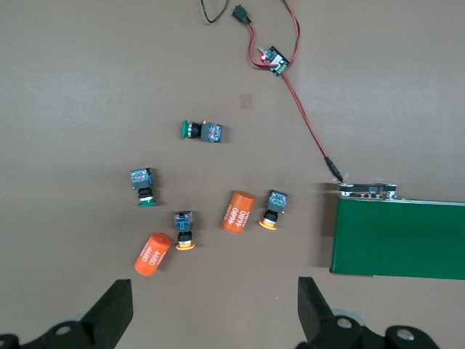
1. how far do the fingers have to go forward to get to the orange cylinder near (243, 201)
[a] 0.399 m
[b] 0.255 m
a
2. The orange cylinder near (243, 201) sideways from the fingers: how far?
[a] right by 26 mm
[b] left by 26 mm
a
